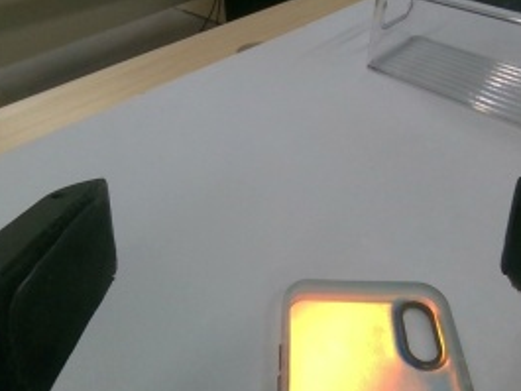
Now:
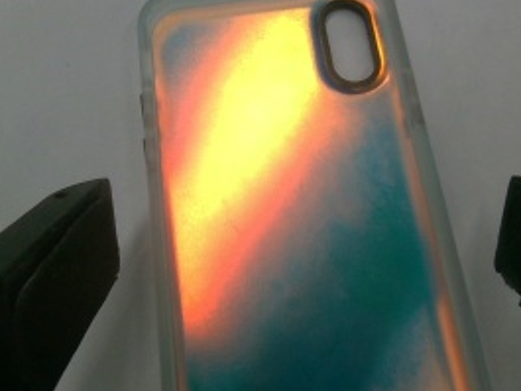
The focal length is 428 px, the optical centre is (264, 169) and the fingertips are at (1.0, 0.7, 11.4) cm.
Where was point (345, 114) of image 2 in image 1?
[416, 385]
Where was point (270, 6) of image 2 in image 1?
[366, 299]
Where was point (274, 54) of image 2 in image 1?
[368, 332]
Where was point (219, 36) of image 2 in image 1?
[332, 313]
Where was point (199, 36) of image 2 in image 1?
[319, 311]
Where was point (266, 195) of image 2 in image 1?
out of view
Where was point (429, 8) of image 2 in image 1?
[476, 317]
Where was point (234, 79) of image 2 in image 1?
[340, 345]
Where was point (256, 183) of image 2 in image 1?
out of view
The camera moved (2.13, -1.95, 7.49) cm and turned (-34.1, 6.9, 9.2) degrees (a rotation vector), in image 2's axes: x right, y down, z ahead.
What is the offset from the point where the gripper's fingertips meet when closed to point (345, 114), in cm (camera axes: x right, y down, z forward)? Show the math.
Match in image 1: (416, 385)
Lens distortion: small
Corrected for the turn = (416, 385) rotated by (34.1, -6.9, -9.2) degrees = (358, 93)
Shift in y = 93 − 114 = -21 px
Pixels from centre = 93 − 169 = -76 px
Depth = (focal length × move down − pixels from centre × move ahead) ÷ shift = (428 × (-1.95) − (-76) × 7.49) ÷ (-21) = (-834.6 − (-569.24)) ÷ (-21) = -265.36 ÷ (-21) = 12.6 cm
Right of the camera = (x − centre x) × depth ÷ focal length = (345 − 264) × 12.6 ÷ 428 = 2.4 cm
Down from the camera = (y − centre y) × depth ÷ focal length = (114 − 169) × 12.6 ÷ 428 = -1.6 cm
Offset = (right, down, depth) − fingertips = (2.4, -1.6, 12.6) − (1.0, 0.7, 11.4) = (1.4, -2.3, 1.2) cm
Between the fingers? no
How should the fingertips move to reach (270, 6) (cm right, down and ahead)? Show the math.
Match in image 1: (366, 299)
Lens distortion: small
Corrected for the turn = (366, 299) rotated by (34.1, -6.9, -9.2) degrees = (311, 23)
Shift in x = 311 − 270 = 41 px
Pixels from centre = 311 − 264 = 47 px
Depth = (focal length × move right − pixels from centre × move ahead) ÷ shift = (428 × 2.13 − 47 × 7.49) ÷ 41 = (911.64 − 352.03) ÷ 41 = 559.61 ÷ 41 = 13.6 cm
Right of the camera = (x − centre x) × depth ÷ focal length = (270 − 264) × 13.6 ÷ 428 = 0.2 cm
Down from the camera = (y − centre y) × depth ÷ focal length = (6 − 169) × 13.6 ÷ 428 = -5.2 cm
Offset = (right, down, depth) − fingertips = (0.2, -5.2, 13.6) − (1.0, 0.7, 11.4) = (-0.8, -5.9, 2.2) cm
Between the fingers? no
